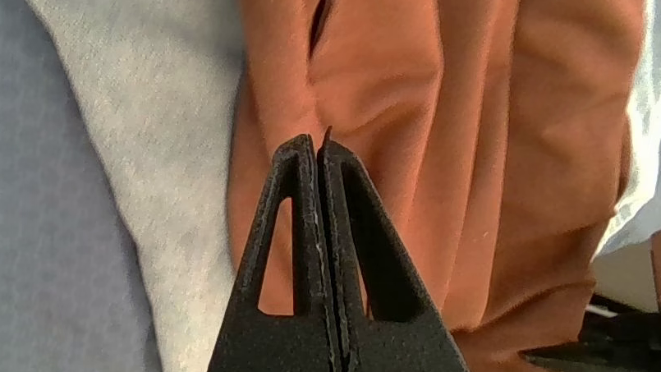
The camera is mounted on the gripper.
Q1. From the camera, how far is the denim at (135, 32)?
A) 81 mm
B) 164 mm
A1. B

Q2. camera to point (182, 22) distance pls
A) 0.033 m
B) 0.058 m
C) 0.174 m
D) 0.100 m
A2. C

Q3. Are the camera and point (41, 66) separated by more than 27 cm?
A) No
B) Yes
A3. A

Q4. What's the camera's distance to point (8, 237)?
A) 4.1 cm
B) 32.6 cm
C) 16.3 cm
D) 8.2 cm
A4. C

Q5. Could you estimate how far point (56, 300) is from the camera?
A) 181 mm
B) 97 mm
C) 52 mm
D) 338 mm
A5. A

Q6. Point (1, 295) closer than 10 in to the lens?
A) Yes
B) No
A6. A

